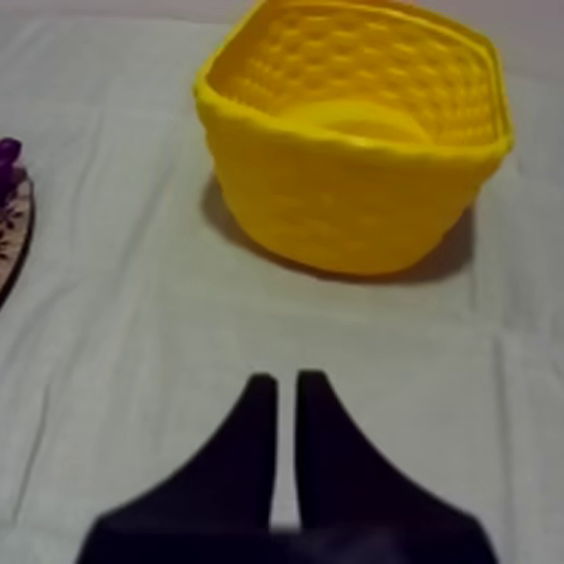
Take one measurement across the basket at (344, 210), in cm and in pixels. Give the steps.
True size ≈ 16.9 cm
Opposite edges: (206, 138), (513, 138)
Apparent size = 513 - 206 = 307 px
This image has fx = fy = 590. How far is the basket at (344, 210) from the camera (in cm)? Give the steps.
Depth = focal length · true size / apparent size = 590 · 16.9 / 307 = 32.5 cm
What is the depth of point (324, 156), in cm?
28.2
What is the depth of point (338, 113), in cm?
48.0
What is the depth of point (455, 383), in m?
0.32
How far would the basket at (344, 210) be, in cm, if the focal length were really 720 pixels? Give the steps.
Depth = focal length · true size / apparent size = 720 · 16.9 / 307 = 39.6 cm
